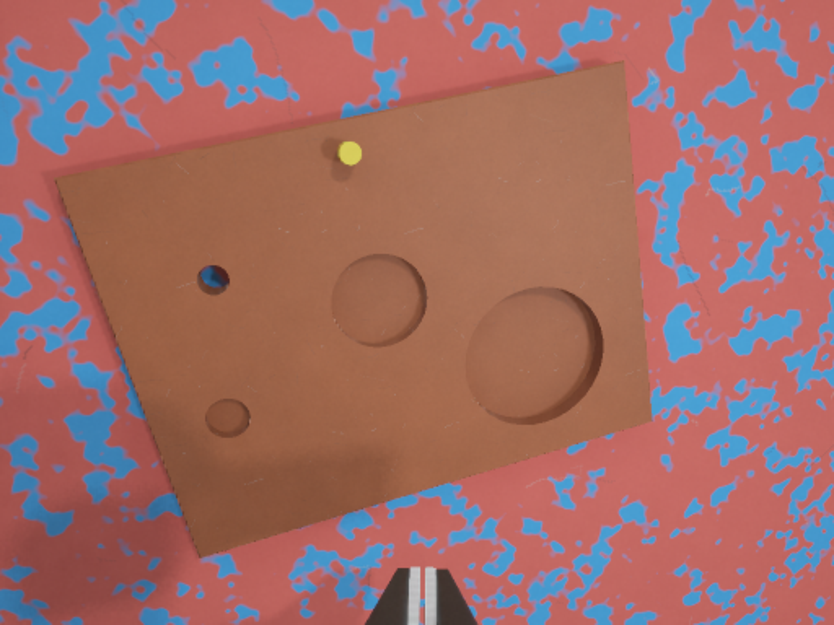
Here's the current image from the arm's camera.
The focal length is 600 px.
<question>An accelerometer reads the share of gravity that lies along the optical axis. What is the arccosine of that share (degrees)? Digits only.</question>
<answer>20</answer>
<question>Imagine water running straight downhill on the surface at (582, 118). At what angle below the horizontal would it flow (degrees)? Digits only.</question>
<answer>0</answer>
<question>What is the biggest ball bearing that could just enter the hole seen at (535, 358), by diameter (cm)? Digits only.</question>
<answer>4</answer>
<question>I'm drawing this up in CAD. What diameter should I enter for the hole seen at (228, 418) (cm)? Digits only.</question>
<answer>1</answer>
